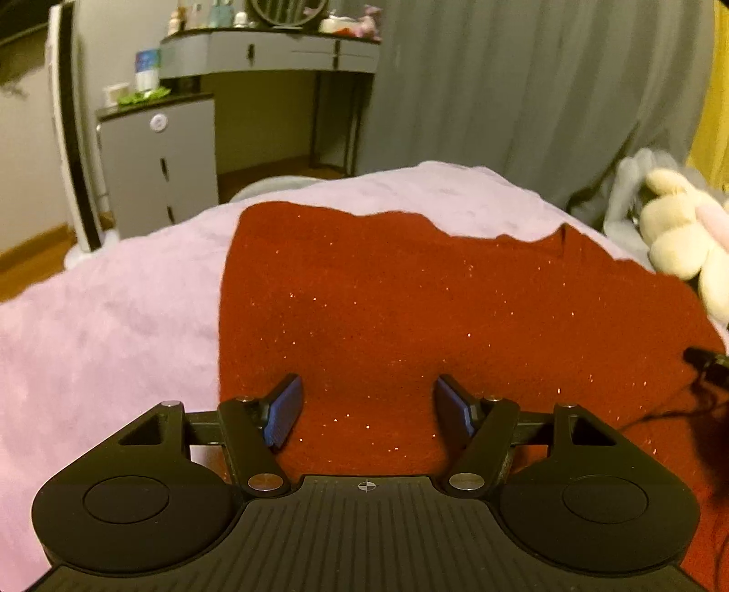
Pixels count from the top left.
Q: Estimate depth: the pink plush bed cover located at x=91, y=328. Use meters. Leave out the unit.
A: 0.171
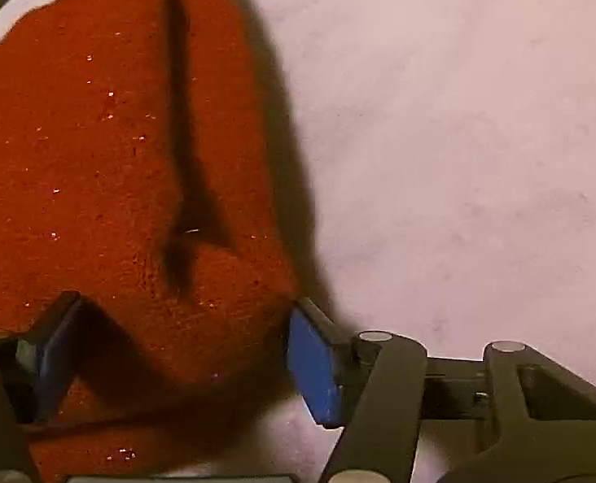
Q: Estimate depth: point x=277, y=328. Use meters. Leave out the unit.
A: 0.152
